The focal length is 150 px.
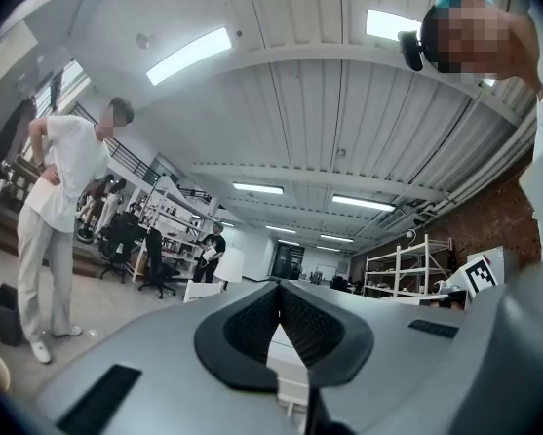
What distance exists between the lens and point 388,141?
150.3 cm

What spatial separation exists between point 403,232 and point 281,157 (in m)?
3.883

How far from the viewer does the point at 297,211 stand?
4.478 m

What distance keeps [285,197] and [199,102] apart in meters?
2.921

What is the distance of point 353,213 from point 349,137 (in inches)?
101.15

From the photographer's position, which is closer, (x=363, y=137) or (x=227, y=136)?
(x=363, y=137)

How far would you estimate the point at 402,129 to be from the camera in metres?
1.252

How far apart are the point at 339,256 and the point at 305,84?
583.1 cm

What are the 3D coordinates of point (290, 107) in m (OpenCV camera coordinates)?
(0.221, -1.358, 1.541)

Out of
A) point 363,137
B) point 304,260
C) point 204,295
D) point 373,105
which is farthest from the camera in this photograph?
point 304,260

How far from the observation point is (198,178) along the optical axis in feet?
12.588

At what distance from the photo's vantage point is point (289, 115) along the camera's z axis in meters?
1.656

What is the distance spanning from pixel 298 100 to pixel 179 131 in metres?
2.319

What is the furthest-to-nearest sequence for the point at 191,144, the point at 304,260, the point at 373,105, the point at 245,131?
the point at 304,260
the point at 191,144
the point at 245,131
the point at 373,105

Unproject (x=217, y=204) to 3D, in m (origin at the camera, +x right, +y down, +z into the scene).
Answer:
(-1.804, -0.434, 4.785)

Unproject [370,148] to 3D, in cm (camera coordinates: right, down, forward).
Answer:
(142.2, -97.7, 172.6)

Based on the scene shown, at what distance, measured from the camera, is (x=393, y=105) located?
1.058 m

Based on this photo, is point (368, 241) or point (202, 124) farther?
point (368, 241)

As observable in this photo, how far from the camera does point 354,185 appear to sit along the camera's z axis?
2330 millimetres

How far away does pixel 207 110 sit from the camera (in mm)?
1811

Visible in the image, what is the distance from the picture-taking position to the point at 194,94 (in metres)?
1.550

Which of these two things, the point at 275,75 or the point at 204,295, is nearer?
the point at 204,295

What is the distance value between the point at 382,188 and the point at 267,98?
2.327 m
